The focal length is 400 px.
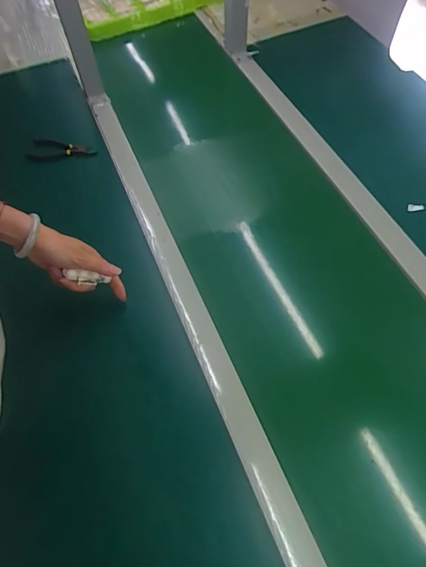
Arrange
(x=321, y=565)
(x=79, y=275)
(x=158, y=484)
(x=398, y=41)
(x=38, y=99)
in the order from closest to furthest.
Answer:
(x=398, y=41)
(x=321, y=565)
(x=158, y=484)
(x=79, y=275)
(x=38, y=99)

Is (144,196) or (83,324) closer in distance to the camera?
(83,324)

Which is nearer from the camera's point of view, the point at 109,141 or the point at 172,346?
the point at 172,346

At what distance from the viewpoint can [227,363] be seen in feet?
1.765

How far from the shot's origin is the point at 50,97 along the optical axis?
852 mm

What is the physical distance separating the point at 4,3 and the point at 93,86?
523 millimetres

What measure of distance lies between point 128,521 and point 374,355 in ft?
2.203

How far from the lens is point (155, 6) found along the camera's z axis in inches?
39.11

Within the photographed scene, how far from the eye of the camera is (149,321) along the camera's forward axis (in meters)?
0.571

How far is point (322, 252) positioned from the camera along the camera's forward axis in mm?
783

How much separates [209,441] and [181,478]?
0.174 ft

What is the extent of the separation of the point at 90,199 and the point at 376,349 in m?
0.699

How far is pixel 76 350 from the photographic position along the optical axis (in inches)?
21.13

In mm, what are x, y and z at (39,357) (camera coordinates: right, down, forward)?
(-226, 97, 516)

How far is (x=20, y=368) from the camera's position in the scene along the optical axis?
504 mm

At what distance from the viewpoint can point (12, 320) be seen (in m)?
0.515

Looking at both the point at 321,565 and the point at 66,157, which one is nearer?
the point at 321,565

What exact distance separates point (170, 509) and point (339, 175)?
23.22 inches

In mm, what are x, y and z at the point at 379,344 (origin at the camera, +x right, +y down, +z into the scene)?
(381, 139, 902)

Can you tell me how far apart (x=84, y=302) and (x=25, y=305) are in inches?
2.92

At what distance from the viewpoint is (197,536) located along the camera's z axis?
17.43 inches

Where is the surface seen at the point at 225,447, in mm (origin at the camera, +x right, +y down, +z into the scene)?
(16, 201, 484)

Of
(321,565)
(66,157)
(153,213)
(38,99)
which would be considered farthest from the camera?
(38,99)
